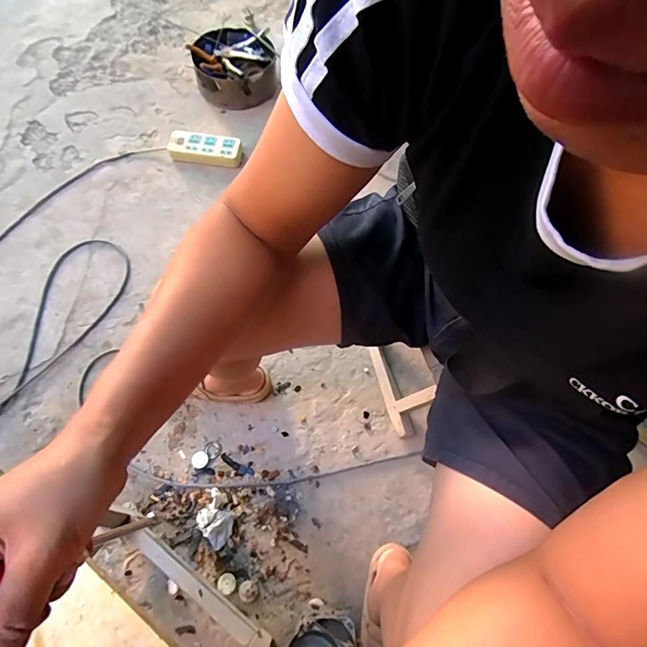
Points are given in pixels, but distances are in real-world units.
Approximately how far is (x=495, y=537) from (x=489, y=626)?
0.095 metres

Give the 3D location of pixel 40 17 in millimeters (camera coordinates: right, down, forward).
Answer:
(-904, -976, 1302)

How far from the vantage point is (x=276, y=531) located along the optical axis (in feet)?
2.360

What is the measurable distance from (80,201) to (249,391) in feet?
2.178

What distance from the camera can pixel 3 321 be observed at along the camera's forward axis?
86.2cm

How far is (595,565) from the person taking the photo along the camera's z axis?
22.3 centimetres

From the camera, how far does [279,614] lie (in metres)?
0.671

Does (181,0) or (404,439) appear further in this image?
(181,0)

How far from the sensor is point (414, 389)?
2.793 feet

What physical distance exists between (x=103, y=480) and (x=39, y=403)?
0.722 metres

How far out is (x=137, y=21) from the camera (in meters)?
1.362

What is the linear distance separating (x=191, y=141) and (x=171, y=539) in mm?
947

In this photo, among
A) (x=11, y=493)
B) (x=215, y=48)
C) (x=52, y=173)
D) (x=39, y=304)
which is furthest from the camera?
(x=215, y=48)

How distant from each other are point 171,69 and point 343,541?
138.3 cm

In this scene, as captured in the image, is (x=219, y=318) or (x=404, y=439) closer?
(x=219, y=318)

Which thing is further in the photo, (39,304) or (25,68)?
(25,68)

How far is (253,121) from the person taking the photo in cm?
116.8

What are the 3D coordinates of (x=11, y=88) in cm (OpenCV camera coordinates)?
(-88.3, -66.4, 115.3)

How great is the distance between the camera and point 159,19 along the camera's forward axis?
136.2cm

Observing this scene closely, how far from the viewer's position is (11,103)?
113.9 centimetres

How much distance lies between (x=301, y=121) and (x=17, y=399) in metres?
0.846

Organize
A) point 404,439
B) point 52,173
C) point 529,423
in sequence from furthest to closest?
1. point 52,173
2. point 404,439
3. point 529,423

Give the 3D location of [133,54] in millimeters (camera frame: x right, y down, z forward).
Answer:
(-603, -856, 1297)
